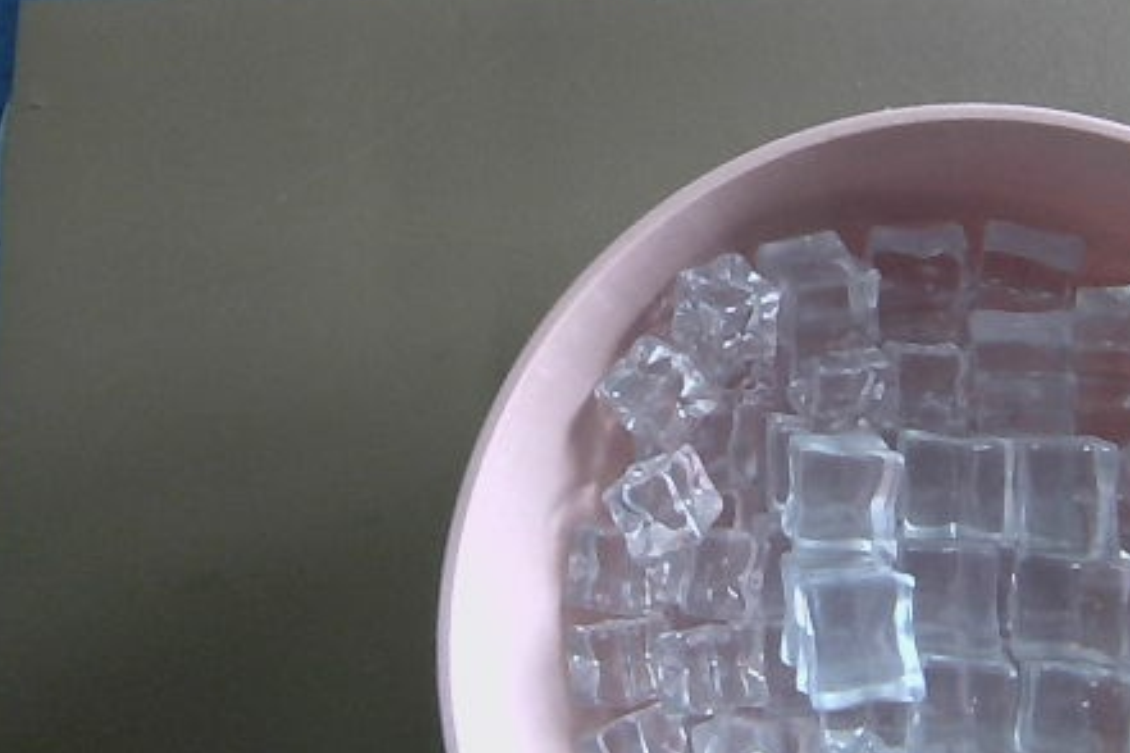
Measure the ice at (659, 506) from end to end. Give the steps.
Actual size ≈ 2.3 cm
Endpoints: (619, 526), (708, 482)
Size in the image = √((708 − 619)² + (526 − 482)²) = 99 px
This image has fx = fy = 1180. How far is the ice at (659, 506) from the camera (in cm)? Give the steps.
Distance = focal length × actual size ÷ size in the image = 1180 × 2.3 ÷ 99 = 27.4 cm
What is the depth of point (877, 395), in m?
0.270
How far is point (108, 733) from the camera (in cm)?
32.4
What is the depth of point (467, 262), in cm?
33.3
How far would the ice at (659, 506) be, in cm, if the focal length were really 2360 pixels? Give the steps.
Distance = focal length × actual size ÷ size in the image = 2360 × 2.3 ÷ 99 = 54.8 cm
